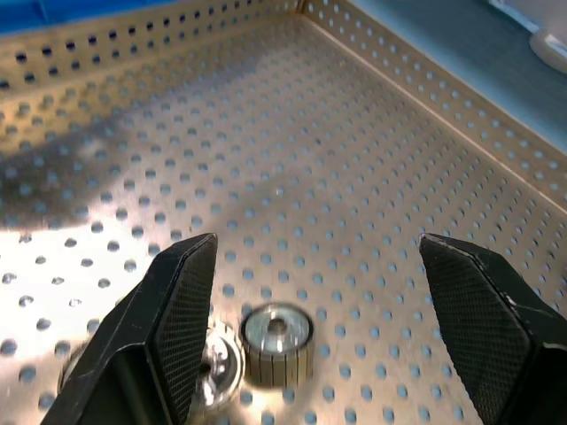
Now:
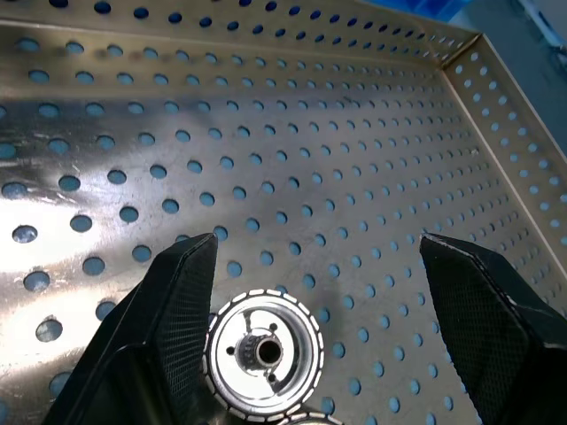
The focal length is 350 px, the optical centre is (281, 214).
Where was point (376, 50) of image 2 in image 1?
[234, 24]
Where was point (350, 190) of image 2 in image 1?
[237, 126]
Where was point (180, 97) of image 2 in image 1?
[100, 114]
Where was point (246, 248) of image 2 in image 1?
[170, 180]
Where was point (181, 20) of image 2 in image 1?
[82, 68]
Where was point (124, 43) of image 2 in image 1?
[54, 97]
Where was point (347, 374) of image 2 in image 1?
[258, 227]
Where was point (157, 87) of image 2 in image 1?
[84, 113]
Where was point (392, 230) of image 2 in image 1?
[276, 139]
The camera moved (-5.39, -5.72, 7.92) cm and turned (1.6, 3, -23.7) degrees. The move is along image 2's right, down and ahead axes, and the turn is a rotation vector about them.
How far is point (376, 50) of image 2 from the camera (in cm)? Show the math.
Same point in image 1: (234, 24)
Lens distortion: small
With the camera's turn undone = (234, 24) rotated by (-1.6, -3, 23.7) degrees = (294, 29)
Shift in x = 294 - 376 = -82 px
Pixels from centre = 294 - 281 = 13 px
Depth = (focal length * move right - pixels from centre * move ahead) / shift = (350 * (-5.39) - 13 * 7.92) / (-82) = (-1886.5 - 102.96) / (-82) = -1989.46 / (-82) = 24.3 cm
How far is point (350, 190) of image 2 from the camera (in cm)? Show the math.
Same point in image 1: (237, 126)
Lens distortion: small
With the camera's turn undone = (237, 126) rotated by (-1.6, -3, 23.7) degrees = (256, 122)
Shift in x = 256 - 350 = -94 px
Pixels from centre = 256 - 281 = -25 px
Depth = (focal length * move right - pixels from centre * move ahead) / shift = (350 * (-5.39) - (-25) * 7.92) / (-94) = (-1886.5 - (-198)) / (-94) = -1688.5 / (-94) = 18.0 cm
